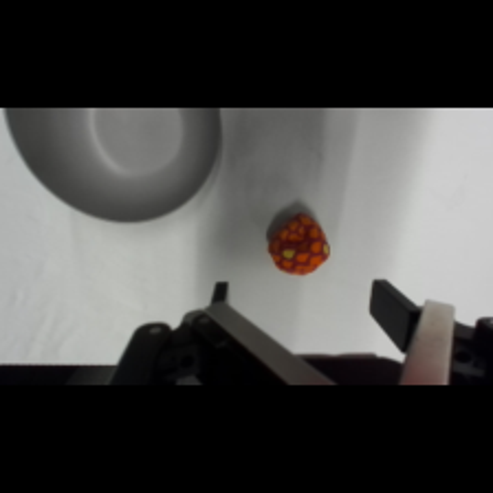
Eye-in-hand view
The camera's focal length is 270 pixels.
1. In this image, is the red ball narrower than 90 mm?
yes
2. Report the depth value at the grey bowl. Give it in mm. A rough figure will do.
~285 mm
